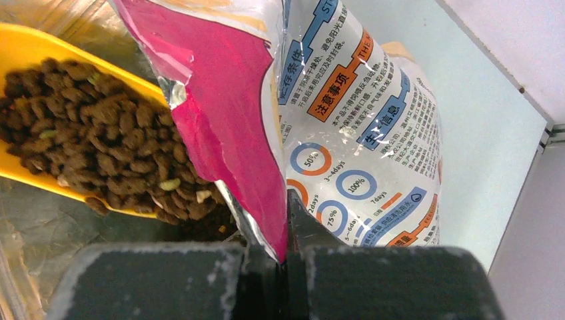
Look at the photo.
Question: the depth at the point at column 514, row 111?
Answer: Around 475 millimeters.

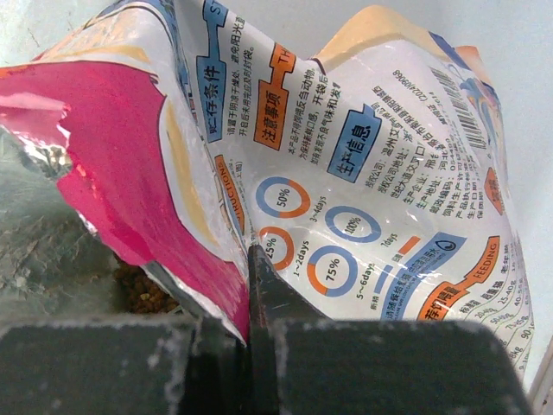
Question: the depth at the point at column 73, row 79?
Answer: Around 76 millimeters.

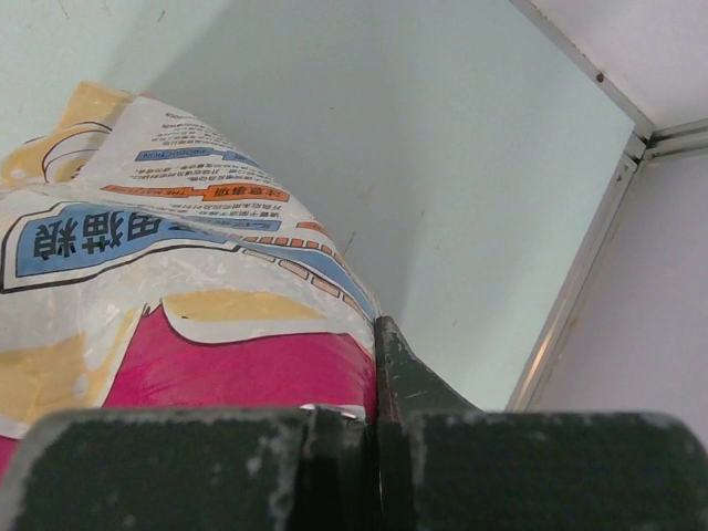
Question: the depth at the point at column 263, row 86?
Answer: Around 415 millimeters.

